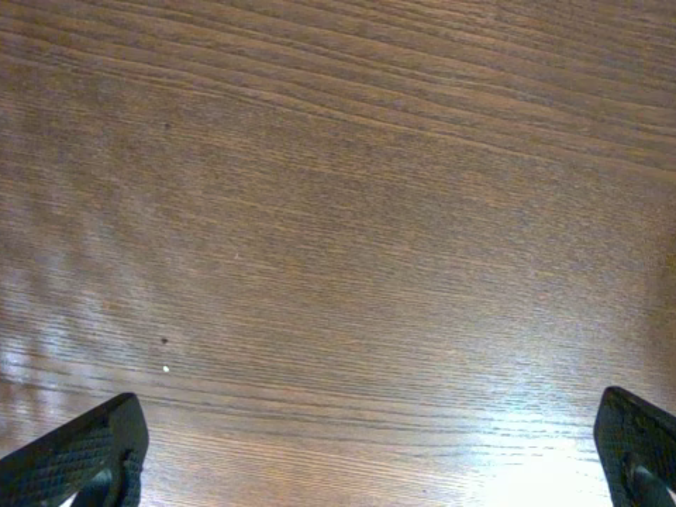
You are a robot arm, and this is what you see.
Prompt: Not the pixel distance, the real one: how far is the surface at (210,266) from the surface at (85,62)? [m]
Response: The surface at (210,266) and the surface at (85,62) are 0.104 metres apart.

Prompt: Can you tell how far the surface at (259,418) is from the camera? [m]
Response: The range from the camera to the surface at (259,418) is 0.252 metres.

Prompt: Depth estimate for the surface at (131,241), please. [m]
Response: From the look of it, the surface at (131,241) is 0.228 metres from the camera.

